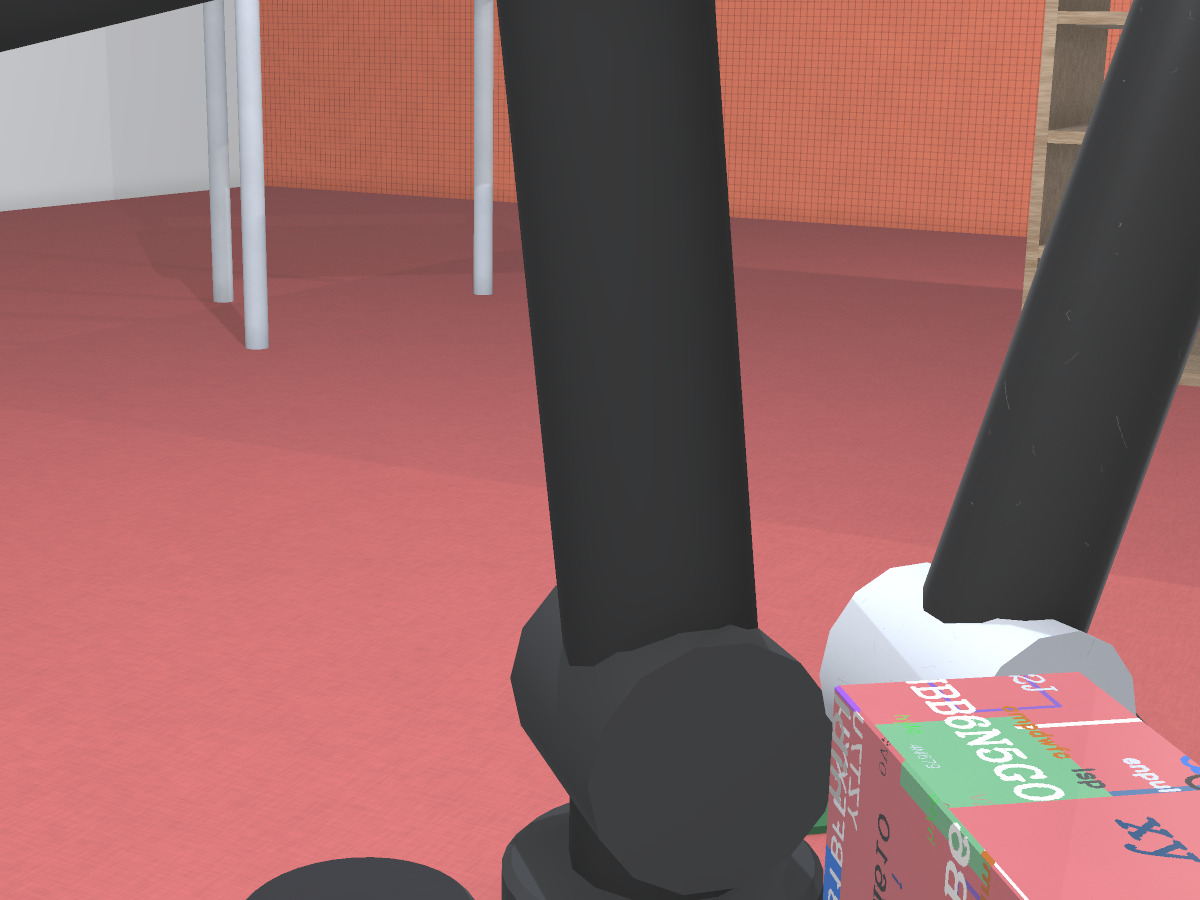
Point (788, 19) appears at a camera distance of 3.53 m.
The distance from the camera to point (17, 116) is 3.51 m.
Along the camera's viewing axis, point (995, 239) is 3.34 m out.
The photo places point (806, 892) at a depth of 0.67 m.
